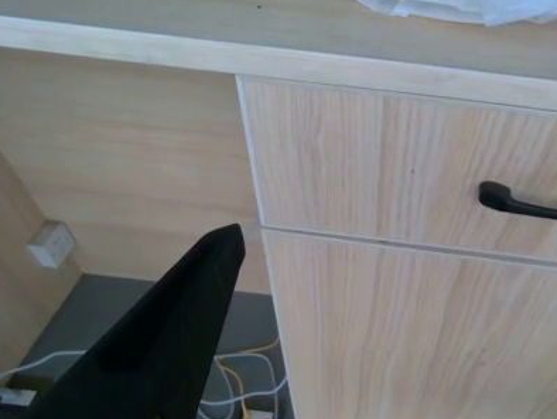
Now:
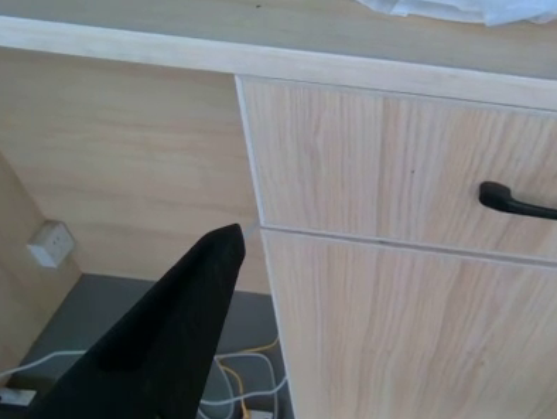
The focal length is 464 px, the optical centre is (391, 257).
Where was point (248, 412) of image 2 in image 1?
[248, 412]
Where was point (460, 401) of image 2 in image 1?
[460, 401]
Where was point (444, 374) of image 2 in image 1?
[444, 374]
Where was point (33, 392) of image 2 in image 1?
[33, 392]
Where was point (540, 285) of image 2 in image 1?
[540, 285]
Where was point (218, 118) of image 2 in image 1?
[219, 118]
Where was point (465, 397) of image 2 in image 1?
[465, 397]
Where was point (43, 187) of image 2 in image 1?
[44, 187]
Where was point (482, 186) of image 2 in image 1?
[482, 185]
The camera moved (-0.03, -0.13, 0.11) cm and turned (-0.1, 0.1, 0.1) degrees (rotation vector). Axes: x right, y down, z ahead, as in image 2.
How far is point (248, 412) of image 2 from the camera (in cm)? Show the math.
Same point in image 1: (248, 412)
Lens distortion: small
Corrected for the turn = (248, 412) rotated by (0.1, -0.1, -0.1) degrees = (247, 411)
Shift in x = 247 - 248 = -1 px, too small to triangulate
Estimated depth: about 111.9 cm
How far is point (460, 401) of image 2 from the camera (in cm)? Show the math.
Same point in image 1: (460, 401)
Lens distortion: small
Corrected for the turn = (460, 401) rotated by (0.1, -0.1, -0.1) degrees = (459, 400)
Shift in x = 459 - 460 = -1 px, too small to triangulate
Estimated depth: about 59.5 cm
